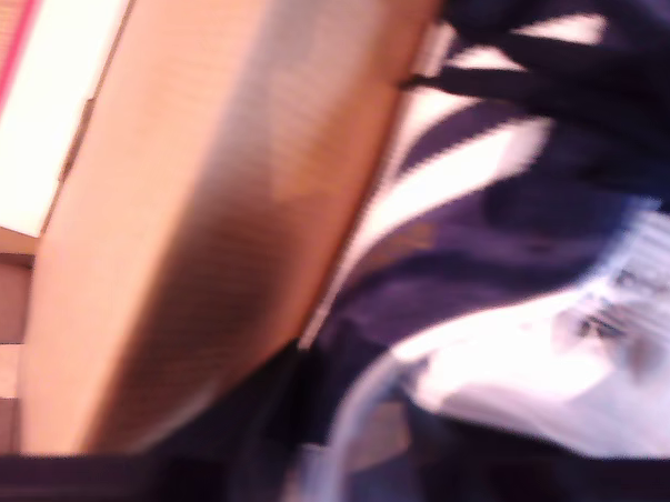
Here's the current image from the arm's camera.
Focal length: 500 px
Would you say point (406,363) sits under 20 centimetres away from the camera? -> Yes
How much distance separates the camera from point (97,89)? Roughly is fine. Don't use digits. -> Twenty-six centimetres
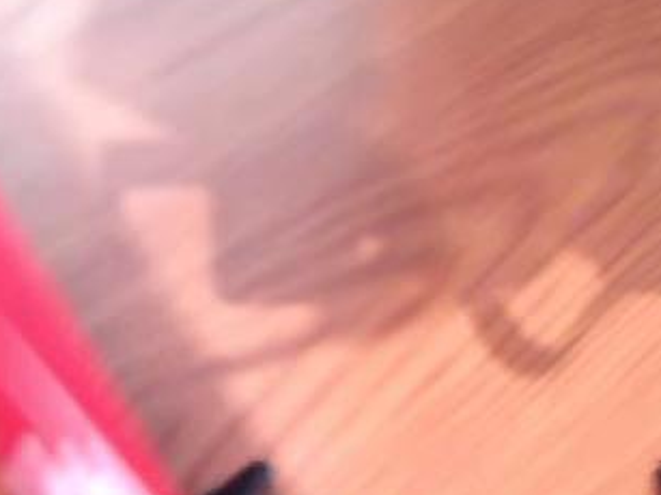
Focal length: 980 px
Would you say point (395,76) sits under 50 centimetres away from the camera? -> Yes
How much distance separates the camera from point (274,472)? Roughly is fine. Don't use digits. -> Twenty-six centimetres
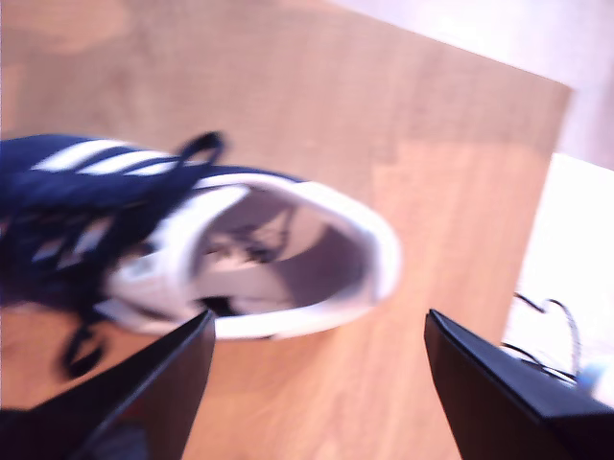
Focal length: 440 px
Would you say the navy suede shoe at (192,249) sits under 10 centimetres away from the camera? -> No
How much distance separates the camera from point (413,267)? Roughly is fine. Don't use digits. -> Twenty-eight centimetres
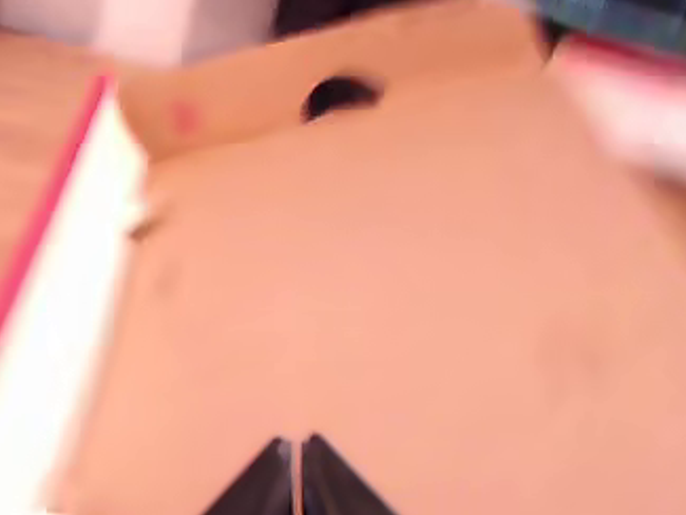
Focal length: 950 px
Would you say point (663,45) sits under 20 centimetres away from the camera? -> No
How much distance separates the camera from point (55,51)? Roughly is fine. Don't use digits. -> Fifty-nine centimetres
